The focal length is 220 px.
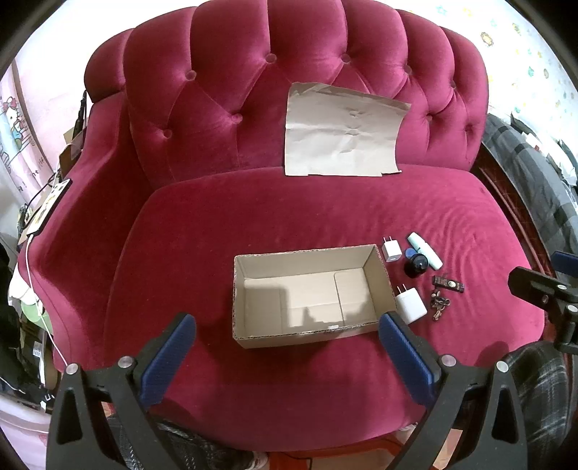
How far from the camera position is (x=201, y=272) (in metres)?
0.37

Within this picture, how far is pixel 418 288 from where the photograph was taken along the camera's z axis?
34.2 cm

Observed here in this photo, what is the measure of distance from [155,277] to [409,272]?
1.535 ft

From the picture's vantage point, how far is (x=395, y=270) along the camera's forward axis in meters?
0.36

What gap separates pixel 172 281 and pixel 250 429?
281 millimetres

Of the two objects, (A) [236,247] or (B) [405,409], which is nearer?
(B) [405,409]

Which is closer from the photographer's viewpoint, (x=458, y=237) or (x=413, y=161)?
(x=458, y=237)

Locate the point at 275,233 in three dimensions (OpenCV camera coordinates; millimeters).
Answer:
(-18, -31, 414)

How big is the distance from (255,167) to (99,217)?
1.321ft

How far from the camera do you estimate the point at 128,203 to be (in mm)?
438

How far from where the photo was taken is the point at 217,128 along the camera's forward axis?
461mm

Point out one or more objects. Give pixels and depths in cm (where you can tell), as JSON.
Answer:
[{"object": "dark stick", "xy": [448, 284], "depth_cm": 33.1}, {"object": "empty cardboard box", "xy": [307, 297], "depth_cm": 34.1}, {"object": "crimson sofa seat", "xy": [289, 213], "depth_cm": 44.0}, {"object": "white cable", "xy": [28, 260]}, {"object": "pale green tube", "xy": [425, 250], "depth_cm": 35.9}, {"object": "brown paper sheet", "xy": [343, 134], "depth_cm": 48.2}]

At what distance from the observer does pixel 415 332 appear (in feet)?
0.99

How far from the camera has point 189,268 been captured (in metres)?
0.38

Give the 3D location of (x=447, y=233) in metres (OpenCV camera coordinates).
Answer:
(0.366, -0.037, 0.401)

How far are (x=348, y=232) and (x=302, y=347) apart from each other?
0.745ft

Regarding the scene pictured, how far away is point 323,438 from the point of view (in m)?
0.23

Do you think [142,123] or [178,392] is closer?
[178,392]
